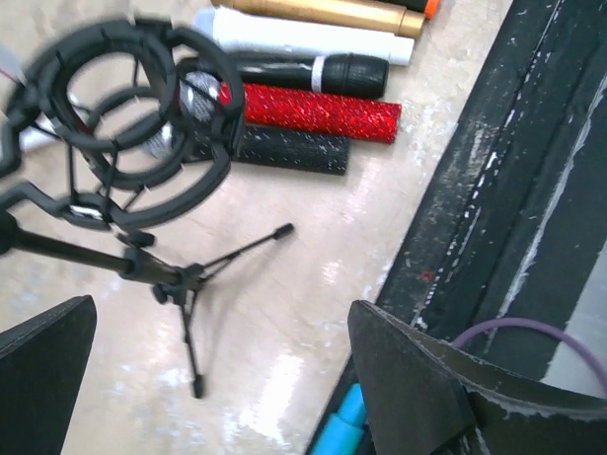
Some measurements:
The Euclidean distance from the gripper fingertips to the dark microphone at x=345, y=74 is 34.1cm.
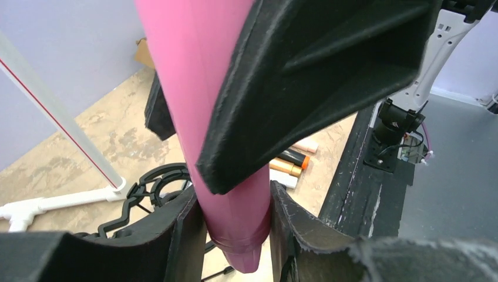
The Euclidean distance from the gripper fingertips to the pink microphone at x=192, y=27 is 10.6cm.
